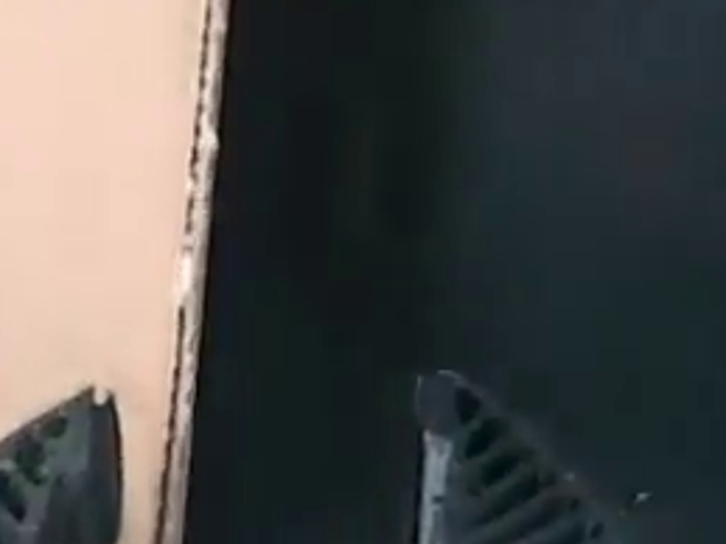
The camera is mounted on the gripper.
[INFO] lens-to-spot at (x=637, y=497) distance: 17 cm
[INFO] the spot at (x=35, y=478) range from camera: 11 cm
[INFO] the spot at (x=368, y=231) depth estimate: 17 cm
